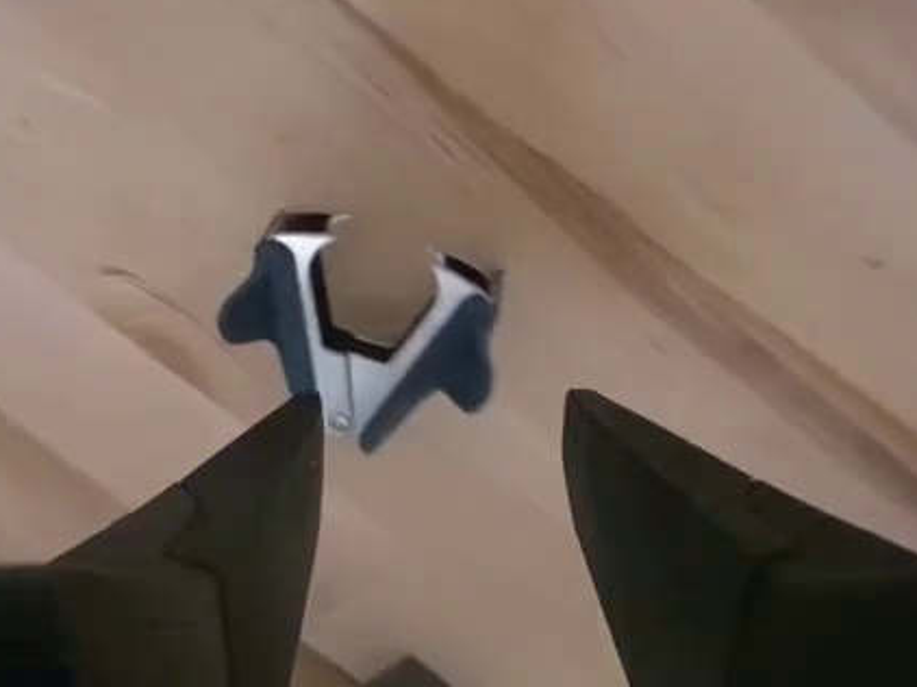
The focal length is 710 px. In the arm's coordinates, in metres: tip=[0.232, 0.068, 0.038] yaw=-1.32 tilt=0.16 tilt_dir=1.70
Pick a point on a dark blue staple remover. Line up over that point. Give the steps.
Dark blue staple remover: at (368, 351)
Going straight down, the gripper lands at: (462, 347)
Gap right in the image ≈ -0.020 m
Gap up in the image ≈ -0.005 m
Image right, in the arm's axes = (cos(yaw), sin(yaw)) = (cos(-1.32), sin(-1.32)) = (0.248, -0.969)
Image up, in the arm's axes = (-sin(yaw), cos(yaw)) = (0.969, 0.248)
Move = gap right × image right + gap up × image up = -0.020 × (0.248, -0.969) + (-0.005) × (0.969, 0.248) = (-0.010, 0.018) m
New position = tip + move = (0.232, 0.068) + (-0.010, 0.018) = (0.222, 0.086) m
Distance to move = √((-0.010)² + 0.018²) = 0.021 m
Lined up already (within 0.02 m)? 0.021 ≥ 0.02, so no
